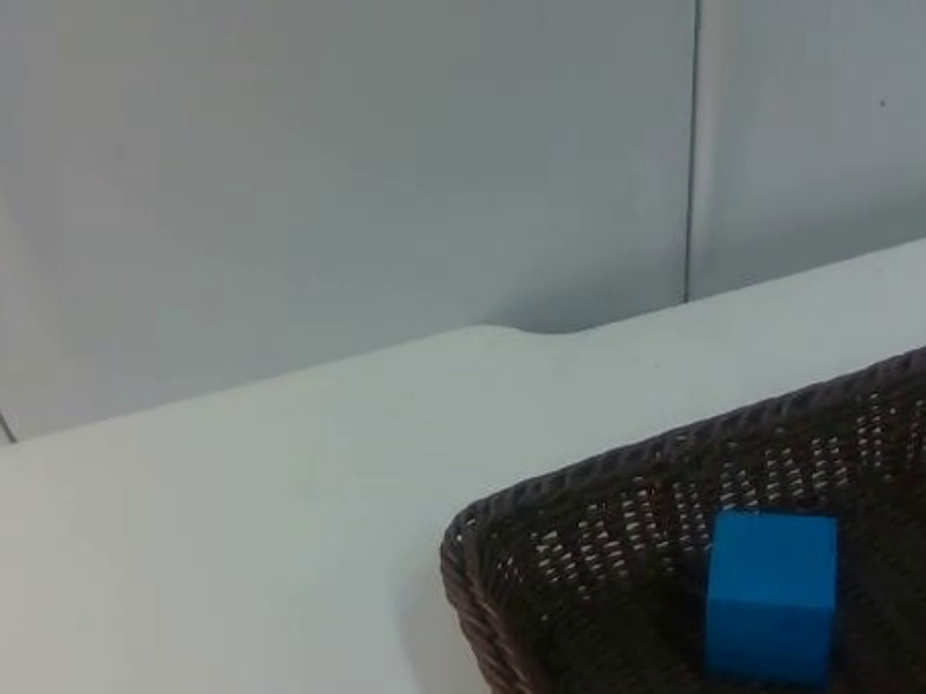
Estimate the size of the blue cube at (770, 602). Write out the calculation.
Physical size ≈ 6.8 cm
Edge pixels: (766, 678), (776, 514)
Size in the image = √((776 - 766)² + (678 - 514)²) = 164 px
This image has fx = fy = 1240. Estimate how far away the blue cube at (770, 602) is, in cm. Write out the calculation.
Distance = focal length · physical size / size in the image = 1240 · 6.8 / 164 = 51.4 cm
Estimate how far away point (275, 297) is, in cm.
66.8
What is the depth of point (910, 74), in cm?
68.5
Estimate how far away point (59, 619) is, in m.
0.606
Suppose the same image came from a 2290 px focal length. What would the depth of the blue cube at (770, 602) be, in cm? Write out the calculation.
Distance = focal length · physical size / size in the image = 2290 · 6.8 / 164 = 95.0 cm
